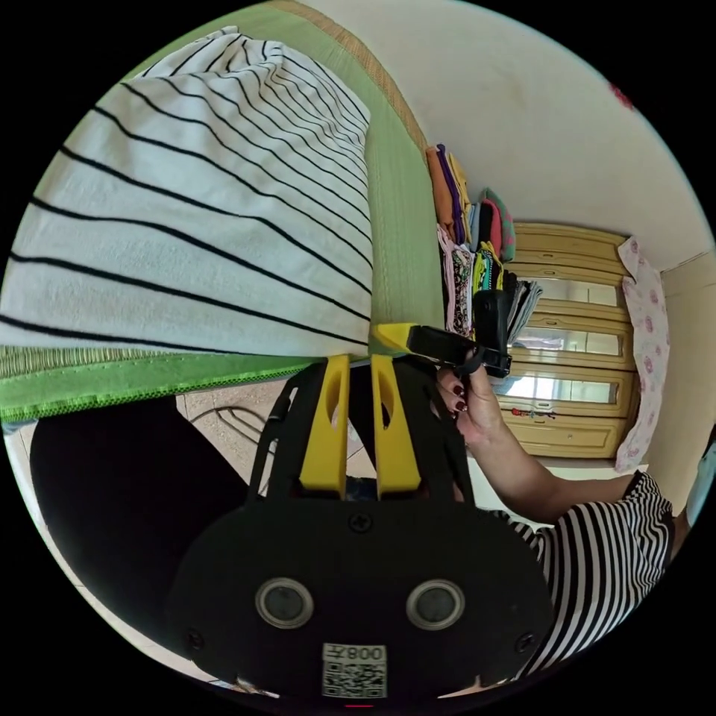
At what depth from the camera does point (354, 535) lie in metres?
0.045

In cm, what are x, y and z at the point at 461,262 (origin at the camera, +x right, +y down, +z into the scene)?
(56.7, -56.9, 104.0)

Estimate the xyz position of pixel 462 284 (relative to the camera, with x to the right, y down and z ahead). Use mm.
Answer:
(584, -453, 1084)

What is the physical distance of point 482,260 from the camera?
3.274 feet

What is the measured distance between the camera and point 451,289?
1.096m

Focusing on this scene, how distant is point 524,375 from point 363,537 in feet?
8.709

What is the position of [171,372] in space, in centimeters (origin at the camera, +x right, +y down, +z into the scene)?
(-14.2, 0.7, 11.9)

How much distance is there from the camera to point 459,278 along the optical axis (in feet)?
3.562

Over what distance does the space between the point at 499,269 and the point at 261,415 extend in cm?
154.6

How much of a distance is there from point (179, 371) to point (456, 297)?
4.114 feet

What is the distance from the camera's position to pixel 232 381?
0.535ft

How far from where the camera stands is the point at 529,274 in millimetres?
1727

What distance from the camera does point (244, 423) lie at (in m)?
0.899

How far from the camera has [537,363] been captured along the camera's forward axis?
1870mm

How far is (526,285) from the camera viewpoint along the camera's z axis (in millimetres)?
1417
